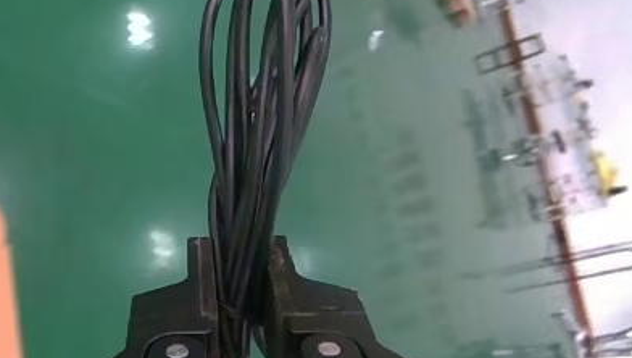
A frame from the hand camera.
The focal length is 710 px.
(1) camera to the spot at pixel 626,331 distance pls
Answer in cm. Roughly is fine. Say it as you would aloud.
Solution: Four hundred sixteen centimetres
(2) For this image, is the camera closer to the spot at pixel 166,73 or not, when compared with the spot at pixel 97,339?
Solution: No
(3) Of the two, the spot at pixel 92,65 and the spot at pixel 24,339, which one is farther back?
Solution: The spot at pixel 92,65
